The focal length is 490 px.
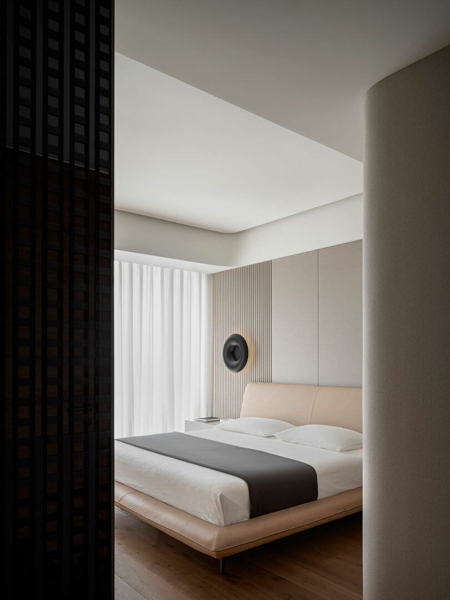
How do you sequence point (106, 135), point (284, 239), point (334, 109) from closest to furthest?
point (106, 135) < point (334, 109) < point (284, 239)

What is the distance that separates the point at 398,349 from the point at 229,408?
4213 mm

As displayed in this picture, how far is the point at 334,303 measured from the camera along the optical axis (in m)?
4.74

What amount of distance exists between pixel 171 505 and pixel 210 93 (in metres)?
2.44

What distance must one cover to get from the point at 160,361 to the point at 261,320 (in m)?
1.45

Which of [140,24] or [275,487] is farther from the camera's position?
[275,487]

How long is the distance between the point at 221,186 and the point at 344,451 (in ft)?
8.14

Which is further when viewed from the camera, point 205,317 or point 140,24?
point 205,317

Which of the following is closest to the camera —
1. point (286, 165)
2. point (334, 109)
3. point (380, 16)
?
point (380, 16)

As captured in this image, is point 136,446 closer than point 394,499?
No

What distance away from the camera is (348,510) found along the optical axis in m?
3.33

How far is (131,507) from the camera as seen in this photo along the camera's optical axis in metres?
3.28

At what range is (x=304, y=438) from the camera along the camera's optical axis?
4098mm

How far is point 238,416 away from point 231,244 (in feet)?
6.95

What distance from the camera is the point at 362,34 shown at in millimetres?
1842

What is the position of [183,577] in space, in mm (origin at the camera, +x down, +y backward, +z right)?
(1570, -2748, -234)

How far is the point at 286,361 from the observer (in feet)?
17.0

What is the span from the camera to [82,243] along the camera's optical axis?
1378 millimetres

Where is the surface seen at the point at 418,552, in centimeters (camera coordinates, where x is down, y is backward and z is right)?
(97, -186, 74)

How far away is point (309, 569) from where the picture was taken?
112 inches

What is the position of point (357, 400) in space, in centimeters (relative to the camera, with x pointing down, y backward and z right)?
(89, -428, 117)

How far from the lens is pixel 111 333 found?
55.7 inches

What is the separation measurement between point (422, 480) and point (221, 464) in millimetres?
1624
